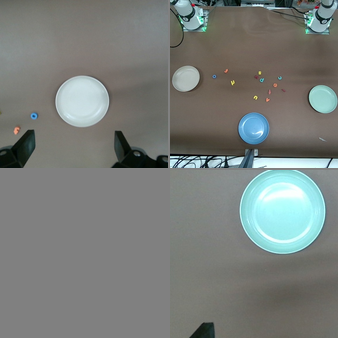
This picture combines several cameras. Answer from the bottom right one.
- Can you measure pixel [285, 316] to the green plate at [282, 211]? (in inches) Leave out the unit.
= 10.5
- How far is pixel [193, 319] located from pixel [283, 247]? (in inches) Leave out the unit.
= 11.9
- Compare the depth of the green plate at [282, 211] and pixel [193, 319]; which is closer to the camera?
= green plate at [282, 211]
